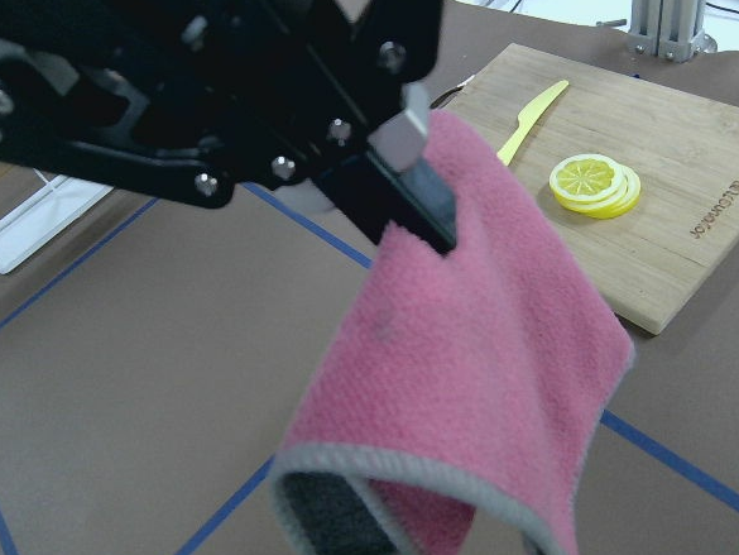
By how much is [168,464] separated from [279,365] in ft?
0.41

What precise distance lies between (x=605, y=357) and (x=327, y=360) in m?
0.12

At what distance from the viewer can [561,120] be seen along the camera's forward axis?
23.24 inches

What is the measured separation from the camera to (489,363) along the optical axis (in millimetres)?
149

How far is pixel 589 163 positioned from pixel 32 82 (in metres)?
0.48

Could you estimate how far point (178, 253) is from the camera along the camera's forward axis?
26.05 inches

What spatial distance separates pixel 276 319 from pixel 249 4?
47.0cm

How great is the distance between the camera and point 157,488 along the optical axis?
19.27 inches

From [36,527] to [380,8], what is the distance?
55.4 cm

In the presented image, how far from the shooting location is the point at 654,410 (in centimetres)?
41.4

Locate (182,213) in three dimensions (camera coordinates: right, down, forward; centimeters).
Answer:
(-22.7, -7.8, 70.5)

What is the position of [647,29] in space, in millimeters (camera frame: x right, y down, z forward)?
(290, -258, 609)

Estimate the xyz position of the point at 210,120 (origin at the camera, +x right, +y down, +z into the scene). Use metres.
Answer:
(-0.034, -0.033, 0.124)

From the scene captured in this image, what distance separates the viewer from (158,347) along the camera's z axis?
1.920 ft

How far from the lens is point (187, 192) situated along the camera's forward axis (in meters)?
0.14

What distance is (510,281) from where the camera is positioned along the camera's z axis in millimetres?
188

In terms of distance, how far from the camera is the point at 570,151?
22.12 inches

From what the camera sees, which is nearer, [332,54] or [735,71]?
[332,54]

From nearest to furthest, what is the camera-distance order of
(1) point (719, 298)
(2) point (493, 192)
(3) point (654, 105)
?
(2) point (493, 192) → (1) point (719, 298) → (3) point (654, 105)

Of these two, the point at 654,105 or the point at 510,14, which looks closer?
the point at 654,105

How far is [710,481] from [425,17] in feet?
1.26

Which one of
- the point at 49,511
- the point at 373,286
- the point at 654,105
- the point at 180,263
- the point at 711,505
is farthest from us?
the point at 180,263

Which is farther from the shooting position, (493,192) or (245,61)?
(493,192)
